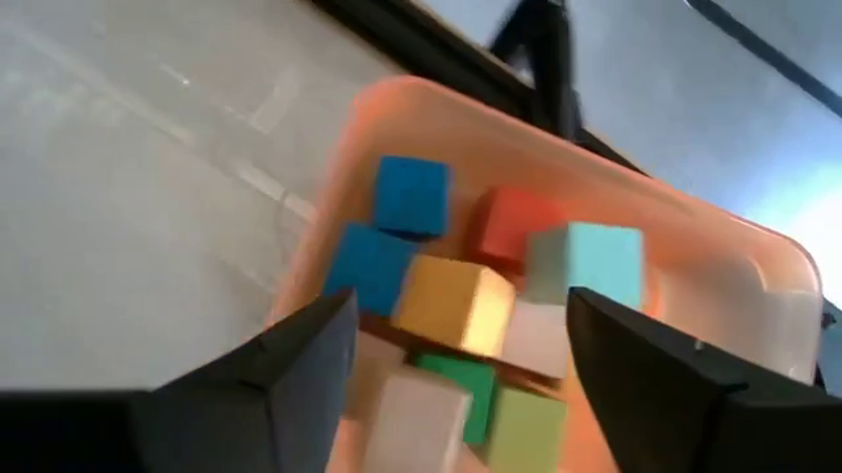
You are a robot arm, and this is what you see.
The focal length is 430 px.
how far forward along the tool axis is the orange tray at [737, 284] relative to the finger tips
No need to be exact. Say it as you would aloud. Three inches
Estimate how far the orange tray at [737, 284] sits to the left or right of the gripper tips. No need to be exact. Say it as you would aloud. Five inches right
